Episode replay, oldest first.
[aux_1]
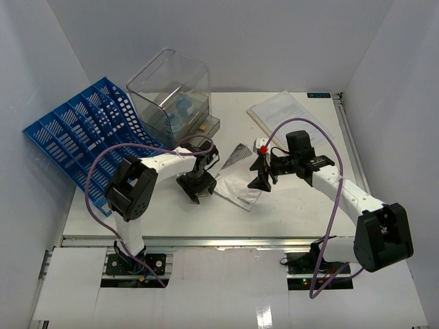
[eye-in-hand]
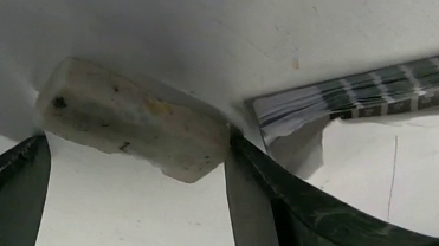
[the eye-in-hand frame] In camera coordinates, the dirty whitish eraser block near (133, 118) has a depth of thirteen centimetres.
